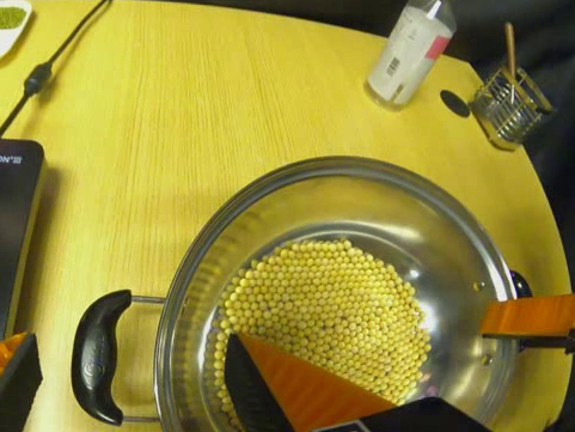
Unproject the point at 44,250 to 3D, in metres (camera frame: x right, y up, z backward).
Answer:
(-0.160, -0.030, -0.218)

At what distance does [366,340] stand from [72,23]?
1.532 feet

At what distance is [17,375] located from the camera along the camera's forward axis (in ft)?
0.314

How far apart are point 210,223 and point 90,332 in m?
0.082

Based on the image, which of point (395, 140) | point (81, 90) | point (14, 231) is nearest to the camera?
point (14, 231)

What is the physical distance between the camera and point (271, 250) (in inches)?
10.07

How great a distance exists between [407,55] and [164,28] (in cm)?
27.9

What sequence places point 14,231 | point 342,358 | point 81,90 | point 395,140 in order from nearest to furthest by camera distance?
point 14,231
point 342,358
point 81,90
point 395,140

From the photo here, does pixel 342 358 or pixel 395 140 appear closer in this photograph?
pixel 342 358

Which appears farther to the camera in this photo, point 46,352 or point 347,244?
point 347,244

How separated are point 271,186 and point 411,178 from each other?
11.0 cm

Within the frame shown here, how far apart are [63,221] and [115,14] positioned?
1.049 feet

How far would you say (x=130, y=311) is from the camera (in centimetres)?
22.3

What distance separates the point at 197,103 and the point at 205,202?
121mm

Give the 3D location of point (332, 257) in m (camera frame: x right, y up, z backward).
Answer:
(0.034, -0.034, -0.276)

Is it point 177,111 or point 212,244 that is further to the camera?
point 177,111

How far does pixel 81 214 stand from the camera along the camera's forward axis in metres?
0.242

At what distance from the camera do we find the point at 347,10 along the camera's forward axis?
0.465 m

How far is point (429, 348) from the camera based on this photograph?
0.894ft

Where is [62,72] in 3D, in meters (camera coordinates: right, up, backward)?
(-0.210, 0.163, -0.301)

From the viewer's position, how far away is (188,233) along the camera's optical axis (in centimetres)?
26.7

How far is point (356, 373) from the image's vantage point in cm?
24.4

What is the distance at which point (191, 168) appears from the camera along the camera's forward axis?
11.65 inches
